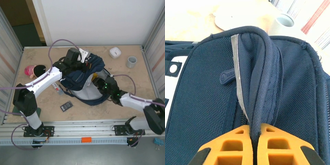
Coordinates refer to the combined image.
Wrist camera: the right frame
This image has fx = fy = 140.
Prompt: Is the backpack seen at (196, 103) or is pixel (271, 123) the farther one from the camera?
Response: The backpack seen at (196, 103).

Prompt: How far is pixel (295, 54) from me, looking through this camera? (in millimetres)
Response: Its depth is about 115 mm.

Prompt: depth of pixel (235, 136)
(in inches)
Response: Estimated at 2.9 in.

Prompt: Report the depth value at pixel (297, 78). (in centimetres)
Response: It's 10.9 cm away.

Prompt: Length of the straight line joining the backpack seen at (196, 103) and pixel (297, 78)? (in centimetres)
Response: Estimated: 9.6 cm.

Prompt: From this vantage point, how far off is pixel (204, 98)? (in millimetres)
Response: Estimated at 129 mm.

